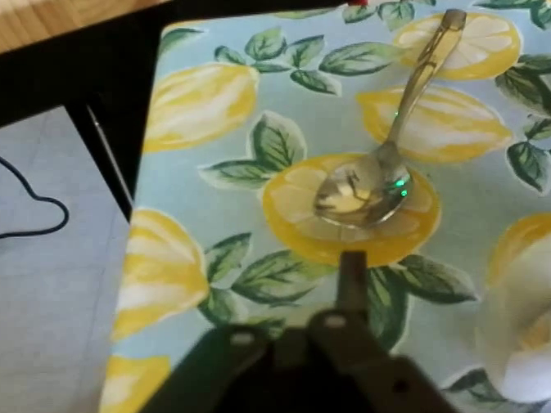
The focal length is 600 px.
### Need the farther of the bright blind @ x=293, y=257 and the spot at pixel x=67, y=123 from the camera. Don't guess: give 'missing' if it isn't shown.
missing

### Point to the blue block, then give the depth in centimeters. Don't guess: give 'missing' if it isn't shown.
missing

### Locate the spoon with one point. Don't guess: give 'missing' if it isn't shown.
x=390, y=154

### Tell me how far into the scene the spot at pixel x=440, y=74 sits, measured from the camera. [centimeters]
roughly 33.2 cm

